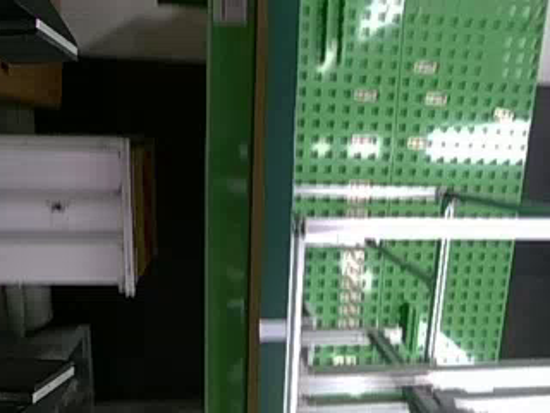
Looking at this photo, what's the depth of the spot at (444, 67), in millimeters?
Approx. 1257 mm
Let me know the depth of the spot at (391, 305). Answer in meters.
Approx. 1.36 m
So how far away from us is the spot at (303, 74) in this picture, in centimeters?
Approx. 120 cm
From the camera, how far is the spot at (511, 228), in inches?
Approx. 17 in
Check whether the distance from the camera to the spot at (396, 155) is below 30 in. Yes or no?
No
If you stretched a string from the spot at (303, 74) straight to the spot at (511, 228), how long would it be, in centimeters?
Approx. 90 cm
